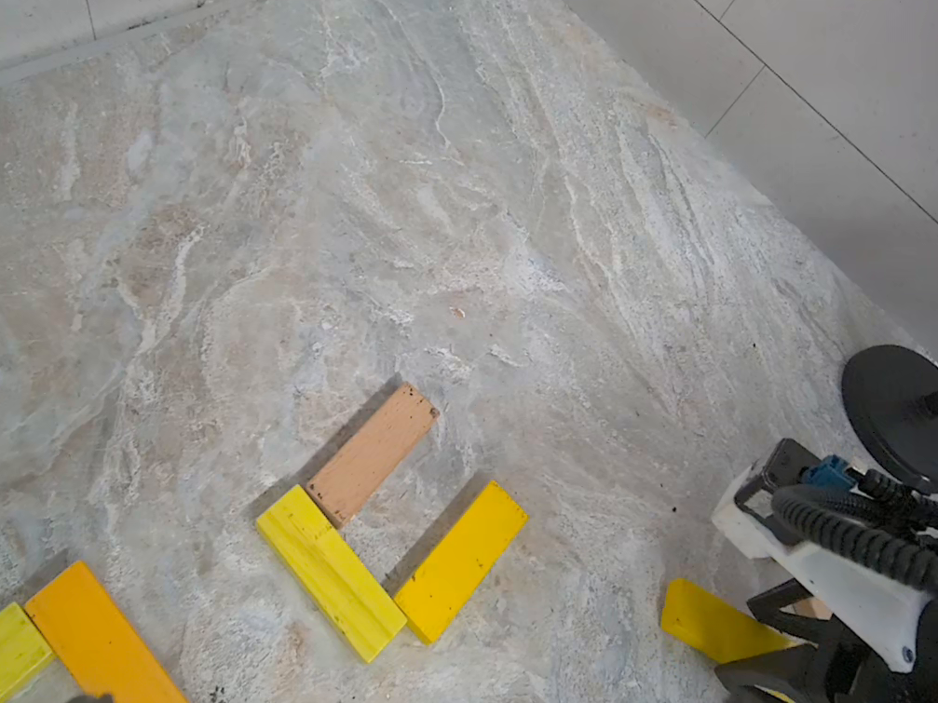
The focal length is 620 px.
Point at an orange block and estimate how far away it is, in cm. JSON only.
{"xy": [75, 614], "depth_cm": 28.3}
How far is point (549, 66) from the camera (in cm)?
57.2
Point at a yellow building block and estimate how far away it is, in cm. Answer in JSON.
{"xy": [299, 532], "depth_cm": 32.6}
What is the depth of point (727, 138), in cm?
65.4
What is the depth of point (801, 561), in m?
0.276
